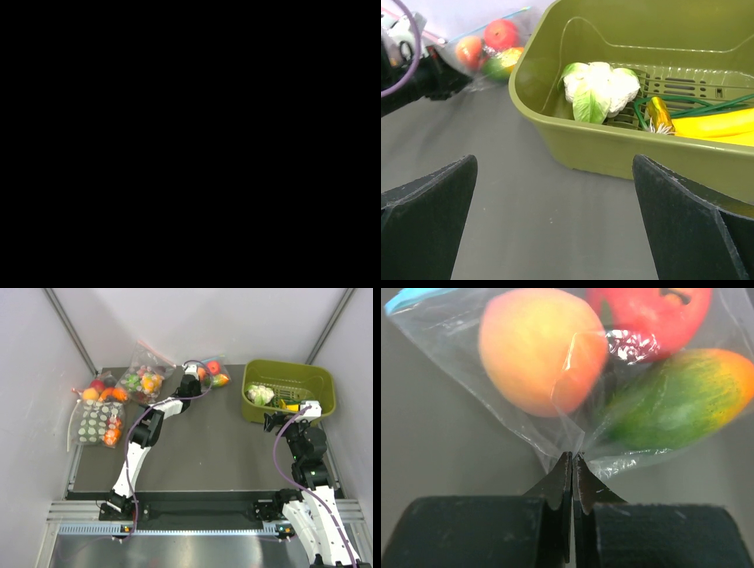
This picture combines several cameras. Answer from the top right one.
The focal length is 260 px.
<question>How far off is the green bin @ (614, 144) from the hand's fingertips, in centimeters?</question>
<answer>About 15.0 centimeters.</answer>
